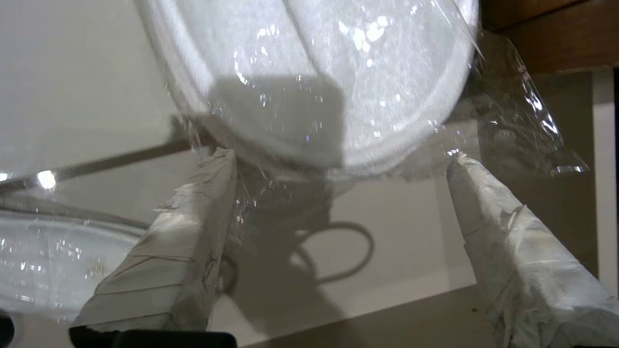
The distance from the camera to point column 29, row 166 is 318 mm.
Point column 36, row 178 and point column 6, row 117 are 57 mm apart.
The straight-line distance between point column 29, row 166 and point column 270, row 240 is 229 mm.
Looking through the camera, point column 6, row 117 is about 306 mm away.
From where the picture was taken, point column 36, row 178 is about 321 mm away.
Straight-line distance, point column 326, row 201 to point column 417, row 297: 166 mm.
